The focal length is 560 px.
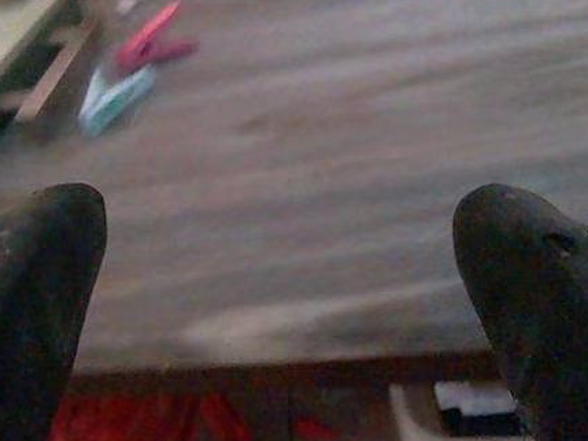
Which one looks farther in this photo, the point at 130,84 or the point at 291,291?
the point at 130,84

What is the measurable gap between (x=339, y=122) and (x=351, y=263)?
0.087 meters

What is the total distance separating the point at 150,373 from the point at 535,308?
12.5 centimetres

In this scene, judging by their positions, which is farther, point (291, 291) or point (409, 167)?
point (409, 167)

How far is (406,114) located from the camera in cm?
25.0

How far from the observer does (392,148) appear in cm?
23.0

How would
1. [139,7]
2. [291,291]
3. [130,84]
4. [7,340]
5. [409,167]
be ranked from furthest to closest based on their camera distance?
[139,7] → [130,84] → [409,167] → [291,291] → [7,340]

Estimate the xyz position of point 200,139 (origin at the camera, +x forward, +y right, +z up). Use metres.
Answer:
(0.249, -0.042, 0.037)

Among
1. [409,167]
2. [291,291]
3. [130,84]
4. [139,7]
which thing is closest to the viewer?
[291,291]

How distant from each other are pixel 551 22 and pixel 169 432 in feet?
1.306

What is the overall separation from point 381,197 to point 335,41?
0.146 m

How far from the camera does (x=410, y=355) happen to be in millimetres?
169

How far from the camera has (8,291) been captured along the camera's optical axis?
0.065 metres

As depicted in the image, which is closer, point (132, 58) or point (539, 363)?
point (539, 363)

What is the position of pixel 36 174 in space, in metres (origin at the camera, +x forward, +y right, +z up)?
(0.238, -0.113, 0.020)

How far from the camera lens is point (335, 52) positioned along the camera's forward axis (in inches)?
12.05

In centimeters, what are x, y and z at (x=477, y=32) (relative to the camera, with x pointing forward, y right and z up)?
(30.8, 9.9, 10.3)

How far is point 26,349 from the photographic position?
6.7 cm

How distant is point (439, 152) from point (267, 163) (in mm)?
68

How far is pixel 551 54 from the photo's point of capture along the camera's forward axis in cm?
27.9

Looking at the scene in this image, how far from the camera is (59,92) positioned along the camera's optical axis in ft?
0.917

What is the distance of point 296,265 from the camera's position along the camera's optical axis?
0.606 feet
